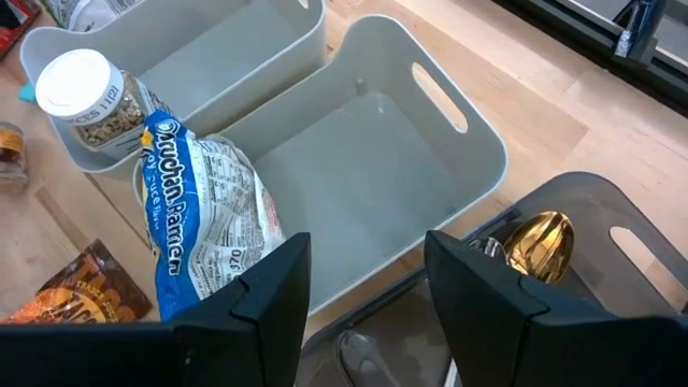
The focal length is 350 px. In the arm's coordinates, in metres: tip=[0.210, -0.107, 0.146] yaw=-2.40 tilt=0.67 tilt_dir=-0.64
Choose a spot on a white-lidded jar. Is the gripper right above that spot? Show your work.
White-lidded jar: pixel (79, 97)
Spot straight below the gripper: (387, 277)
Error right in the picture ~ -0.163 m
Error up in the picture ~ 0.091 m
Picture right, in the arm's axes = (cos(yaw), sin(yaw)) = (cos(-2.40), sin(-2.40)) = (-0.737, -0.675)
Picture up, in the arm's axes = (-sin(yaw), cos(yaw)) = (0.675, -0.737)
Move = error right * picture right + error up * picture up = -0.163 * (-0.737, -0.675) + 0.091 * (0.675, -0.737) = (0.182, 0.043) m
Goal = tip + move = (0.210, -0.107) + (0.182, 0.043) = (0.392, -0.064) m
Length of the move = sqrt(0.182**2 + 0.043**2) = 0.187 m
Lined up (within 0.02 m)? 0.187 >= 0.02, so no
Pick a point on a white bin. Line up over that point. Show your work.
White bin: pixel (418, 151)
Spot straight below the gripper: (387, 277)
Error right in the picture ~ 0.029 m
Error up in the picture ~ 0.098 m
Picture right, in the arm's axes = (cos(yaw), sin(yaw)) = (cos(-2.40), sin(-2.40)) = (-0.737, -0.675)
Picture up, in the arm's axes = (-sin(yaw), cos(yaw)) = (0.675, -0.737)
Move = error right * picture right + error up * picture up = 0.029 * (-0.737, -0.675) + 0.098 * (0.675, -0.737) = (0.045, -0.092) m
Goal = tip + move = (0.210, -0.107) + (0.045, -0.092) = (0.255, -0.199) m
Length of the move = sqrt(0.045**2 + (-0.092)**2) = 0.102 m
Lined up before the move (within 0.02 m)? 0.102 >= 0.02, so no
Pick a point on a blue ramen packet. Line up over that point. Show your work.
Blue ramen packet: pixel (194, 204)
Spot straight below the gripper: (387, 277)
Error right in the picture ~ -0.087 m
Error up in the picture ~ 0.028 m
Picture right, in the arm's axes = (cos(yaw), sin(yaw)) = (cos(-2.40), sin(-2.40)) = (-0.737, -0.675)
Picture up, in the arm's axes = (-sin(yaw), cos(yaw)) = (0.675, -0.737)
Move = error right * picture right + error up * picture up = -0.087 * (-0.737, -0.675) + 0.028 * (0.675, -0.737) = (0.083, 0.038) m
Goal = tip + move = (0.210, -0.107) + (0.083, 0.038) = (0.293, -0.069) m
Length of the move = sqrt(0.083**2 + 0.038**2) = 0.091 m
Lined up before the move (within 0.02 m)? 0.091 >= 0.02, so no
